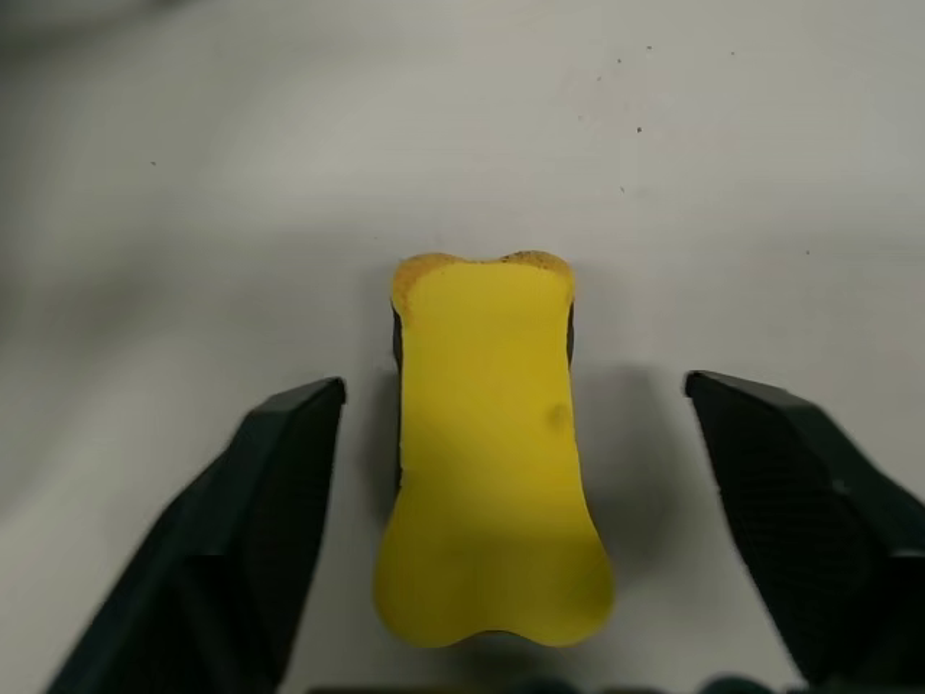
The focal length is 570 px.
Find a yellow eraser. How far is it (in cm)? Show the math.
Pixel: (493, 548)
Endpoints: (494, 260), (494, 629)
Span in the image = 629 - 260 = 369 px
True span ~ 6.3 cm
Distance = focal length * true span / span in the image = 570 * 6.3 / 369 = 9.7 cm
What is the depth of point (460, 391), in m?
0.099
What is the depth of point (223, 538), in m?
0.061
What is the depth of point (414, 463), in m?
0.094
